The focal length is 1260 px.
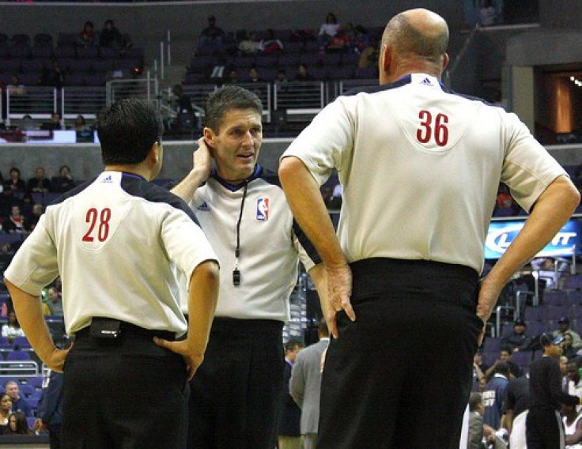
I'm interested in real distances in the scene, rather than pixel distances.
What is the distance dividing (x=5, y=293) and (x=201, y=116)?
7012mm

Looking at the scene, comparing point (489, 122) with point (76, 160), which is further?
point (76, 160)

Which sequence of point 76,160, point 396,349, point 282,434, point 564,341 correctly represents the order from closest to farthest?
point 396,349 < point 282,434 < point 564,341 < point 76,160

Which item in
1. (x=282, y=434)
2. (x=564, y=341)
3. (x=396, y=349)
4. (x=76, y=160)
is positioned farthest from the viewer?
(x=76, y=160)

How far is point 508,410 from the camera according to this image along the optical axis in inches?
495

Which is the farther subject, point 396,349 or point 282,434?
point 282,434

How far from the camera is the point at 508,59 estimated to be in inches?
1047

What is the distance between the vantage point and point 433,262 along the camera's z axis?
355 cm

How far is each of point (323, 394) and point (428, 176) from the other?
0.69 m

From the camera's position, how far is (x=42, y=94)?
25.1 meters

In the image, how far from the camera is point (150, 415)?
149 inches

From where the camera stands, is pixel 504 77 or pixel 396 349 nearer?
pixel 396 349

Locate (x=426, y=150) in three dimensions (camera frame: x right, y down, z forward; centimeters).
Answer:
(39, -21, 358)

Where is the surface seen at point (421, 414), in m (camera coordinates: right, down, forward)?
(0.37, 0.54, 3.55)

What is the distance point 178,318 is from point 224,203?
2.61 ft

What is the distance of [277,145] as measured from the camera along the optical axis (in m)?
23.4

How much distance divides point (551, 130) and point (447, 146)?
25624 millimetres

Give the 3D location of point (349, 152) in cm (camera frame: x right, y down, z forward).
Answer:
(17, -21, 363)

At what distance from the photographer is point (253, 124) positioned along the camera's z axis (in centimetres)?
468

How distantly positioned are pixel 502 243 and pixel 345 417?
645 inches

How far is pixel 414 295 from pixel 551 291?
51.7ft

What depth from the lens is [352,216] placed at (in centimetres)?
364

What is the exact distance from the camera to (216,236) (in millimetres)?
4598
